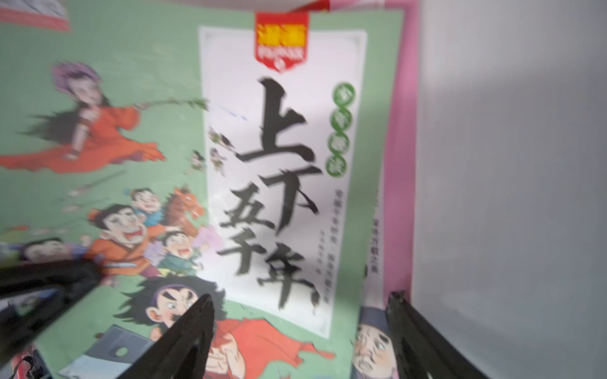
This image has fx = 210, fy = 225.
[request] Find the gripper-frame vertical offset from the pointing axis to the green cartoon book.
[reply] 62mm up
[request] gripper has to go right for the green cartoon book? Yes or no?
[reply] no
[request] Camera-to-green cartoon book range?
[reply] 107mm
